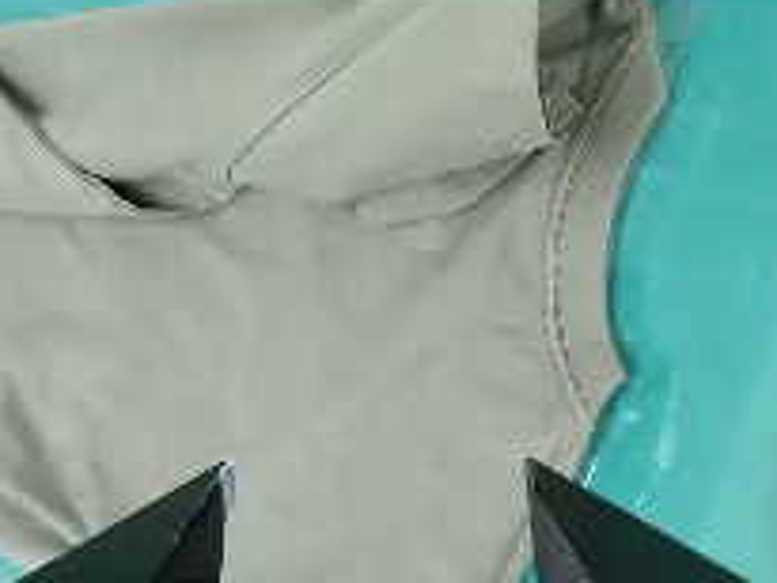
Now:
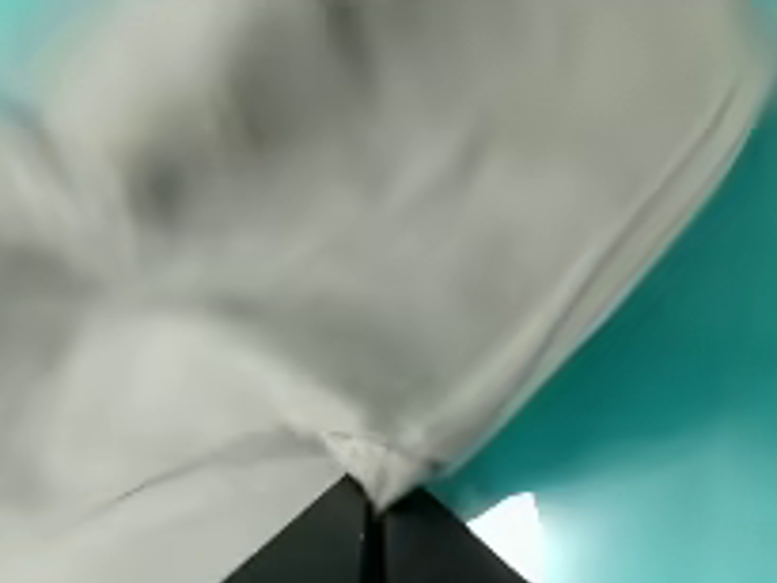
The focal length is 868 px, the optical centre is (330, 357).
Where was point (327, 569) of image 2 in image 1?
on the gripper
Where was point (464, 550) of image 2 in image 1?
on the gripper
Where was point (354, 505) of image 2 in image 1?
on the gripper
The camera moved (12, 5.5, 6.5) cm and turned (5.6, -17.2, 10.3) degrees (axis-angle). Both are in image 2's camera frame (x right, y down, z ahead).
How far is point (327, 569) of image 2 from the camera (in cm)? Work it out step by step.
Same point in image 1: it moves with the camera, so can't triangulate
Depth ≈ 11.9 cm
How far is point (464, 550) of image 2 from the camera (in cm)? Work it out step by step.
Same point in image 1: it moves with the camera, so can't triangulate
Depth ≈ 12.4 cm
